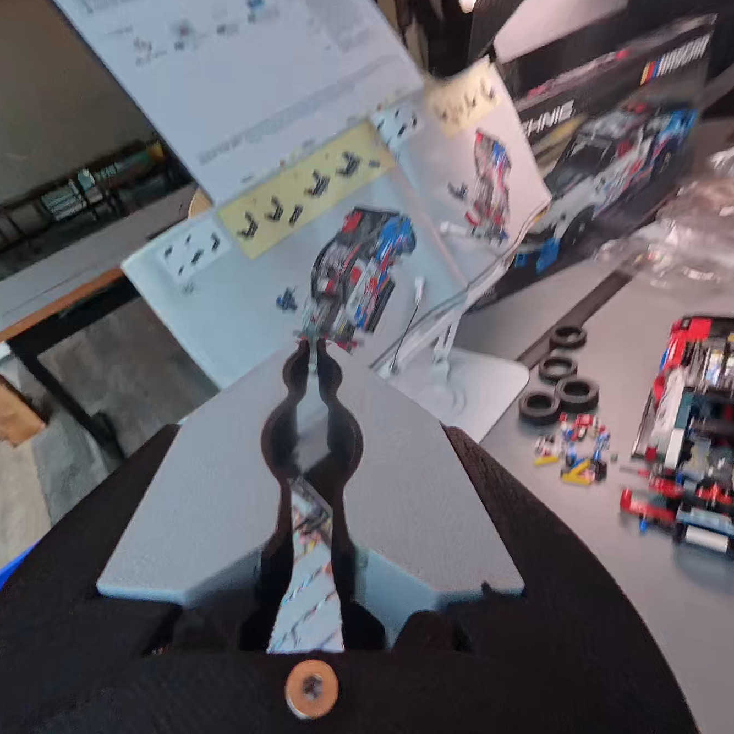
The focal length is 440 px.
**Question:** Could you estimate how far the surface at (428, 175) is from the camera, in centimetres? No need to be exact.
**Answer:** 45 centimetres

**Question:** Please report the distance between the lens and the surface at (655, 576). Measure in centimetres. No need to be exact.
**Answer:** 38 centimetres

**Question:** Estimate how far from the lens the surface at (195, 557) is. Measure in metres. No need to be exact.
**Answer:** 0.06 metres

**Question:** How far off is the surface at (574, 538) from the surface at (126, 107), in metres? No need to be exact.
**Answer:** 3.94 metres

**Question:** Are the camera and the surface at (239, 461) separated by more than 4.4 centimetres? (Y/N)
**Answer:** Y

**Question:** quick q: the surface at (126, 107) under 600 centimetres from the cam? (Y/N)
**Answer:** Y

